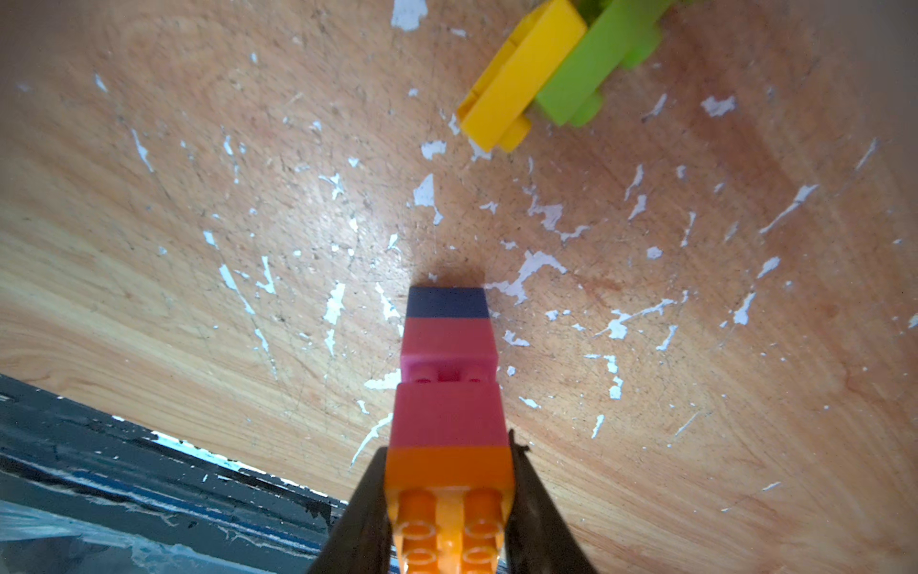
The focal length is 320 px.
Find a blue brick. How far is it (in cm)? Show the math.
Position in the image: (447, 303)
Opposite edges: (407, 302), (487, 303)
Size in the image = sqrt((487 - 407)^2 + (303 - 302)^2) = 80 px
Actual size ≈ 3.1 cm
Distance = focal length * actual size / size in the image = 320 * 3.1 / 80 = 12.4 cm
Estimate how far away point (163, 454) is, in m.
0.186
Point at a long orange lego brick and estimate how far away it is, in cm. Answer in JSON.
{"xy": [450, 477], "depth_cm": 7.3}
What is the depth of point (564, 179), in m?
0.115
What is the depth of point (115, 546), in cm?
22.6
